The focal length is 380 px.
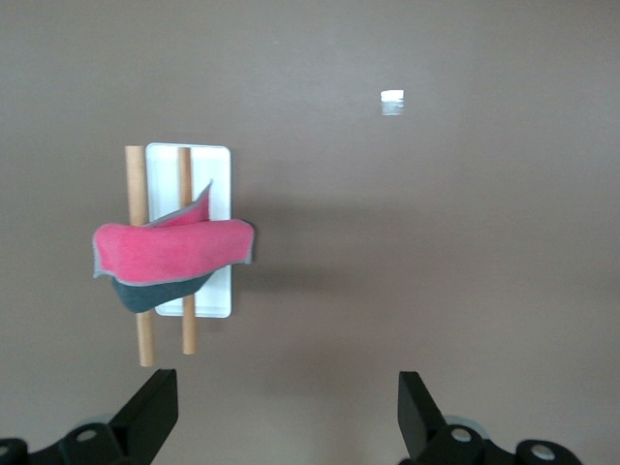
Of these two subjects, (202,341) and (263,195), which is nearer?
(263,195)

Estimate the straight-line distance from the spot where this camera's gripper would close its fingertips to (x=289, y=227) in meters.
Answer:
0.36

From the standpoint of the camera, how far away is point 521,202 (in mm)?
515

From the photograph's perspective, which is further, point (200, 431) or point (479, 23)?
point (200, 431)

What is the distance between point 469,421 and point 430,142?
0.45 m

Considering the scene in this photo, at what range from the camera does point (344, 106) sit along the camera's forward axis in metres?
0.48

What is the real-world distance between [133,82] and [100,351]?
1.266ft

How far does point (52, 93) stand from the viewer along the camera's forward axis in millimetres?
464

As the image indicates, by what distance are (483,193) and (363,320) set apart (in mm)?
246

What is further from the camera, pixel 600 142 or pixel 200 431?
pixel 200 431

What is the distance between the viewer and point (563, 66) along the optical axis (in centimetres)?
47.1

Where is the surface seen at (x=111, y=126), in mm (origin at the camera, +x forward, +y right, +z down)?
(476, -257, -141)

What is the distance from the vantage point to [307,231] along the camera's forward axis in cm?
51.8

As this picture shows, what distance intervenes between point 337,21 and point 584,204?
416 millimetres

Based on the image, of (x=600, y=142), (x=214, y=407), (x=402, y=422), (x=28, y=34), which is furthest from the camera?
(x=214, y=407)

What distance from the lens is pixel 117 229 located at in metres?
0.38

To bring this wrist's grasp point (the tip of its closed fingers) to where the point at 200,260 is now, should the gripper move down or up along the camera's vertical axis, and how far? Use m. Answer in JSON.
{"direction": "up", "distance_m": 0.037}

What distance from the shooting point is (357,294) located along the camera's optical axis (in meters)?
0.54

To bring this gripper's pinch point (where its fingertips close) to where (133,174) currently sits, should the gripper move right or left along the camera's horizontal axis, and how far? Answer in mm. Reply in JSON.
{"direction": "left", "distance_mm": 165}

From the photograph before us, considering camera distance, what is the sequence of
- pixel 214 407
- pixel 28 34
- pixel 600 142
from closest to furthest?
pixel 28 34
pixel 600 142
pixel 214 407

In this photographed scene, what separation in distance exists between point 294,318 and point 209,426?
234mm

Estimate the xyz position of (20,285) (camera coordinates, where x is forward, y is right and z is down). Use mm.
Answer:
(526, -413, 69)

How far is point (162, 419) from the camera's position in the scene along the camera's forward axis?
0.14 metres

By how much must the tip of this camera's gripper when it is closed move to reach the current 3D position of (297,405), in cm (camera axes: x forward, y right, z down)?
(42.5, -1.3, 20.4)

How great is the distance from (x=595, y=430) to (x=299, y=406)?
0.49m

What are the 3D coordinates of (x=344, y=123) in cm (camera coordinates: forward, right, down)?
(48.3, 4.0, -14.6)

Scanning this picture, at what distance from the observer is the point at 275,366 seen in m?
0.57
